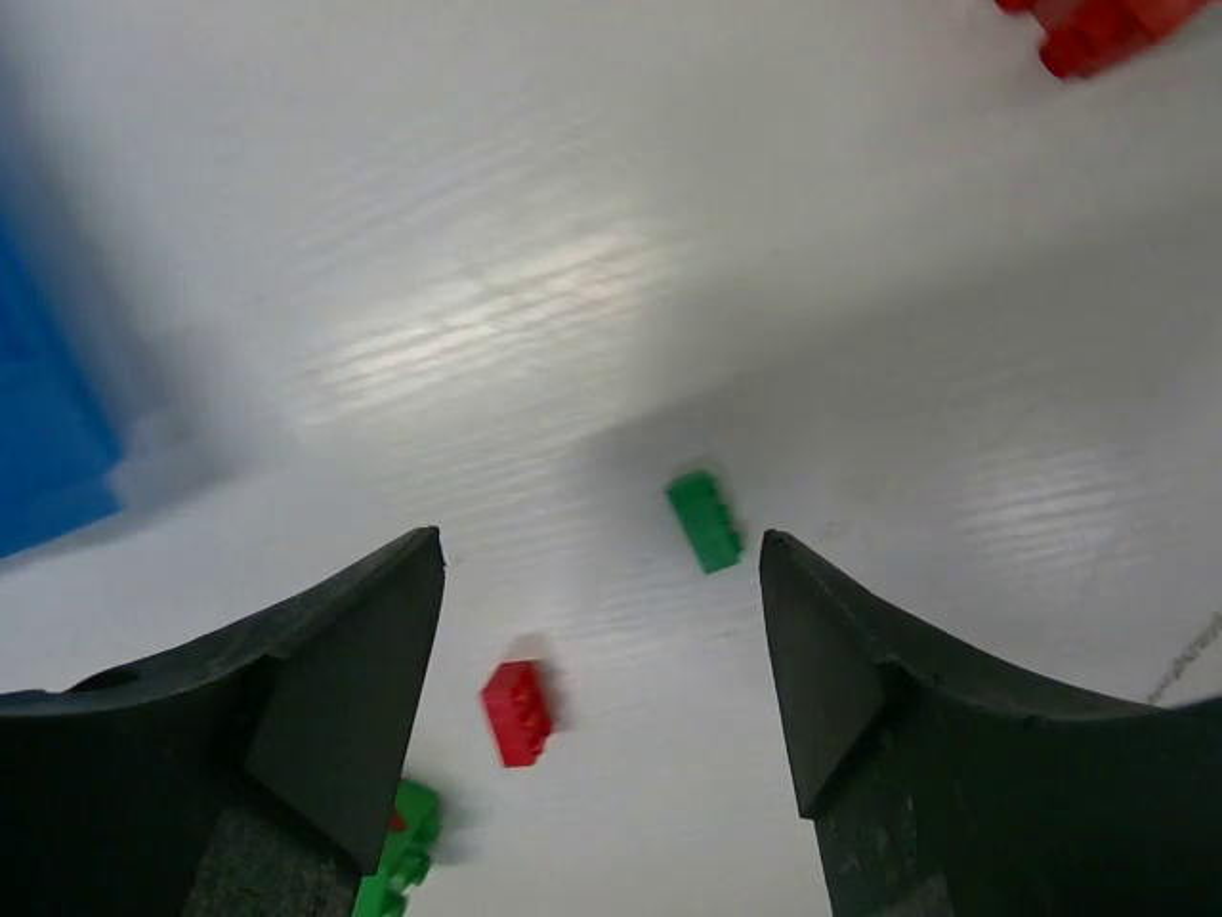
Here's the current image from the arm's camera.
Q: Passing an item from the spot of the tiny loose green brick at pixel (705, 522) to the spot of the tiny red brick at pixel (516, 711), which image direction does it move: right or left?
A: left
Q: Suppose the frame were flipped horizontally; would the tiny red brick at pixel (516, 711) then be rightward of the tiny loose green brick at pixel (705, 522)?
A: yes
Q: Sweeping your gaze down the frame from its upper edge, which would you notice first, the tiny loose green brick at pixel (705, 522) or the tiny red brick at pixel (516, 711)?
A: the tiny loose green brick
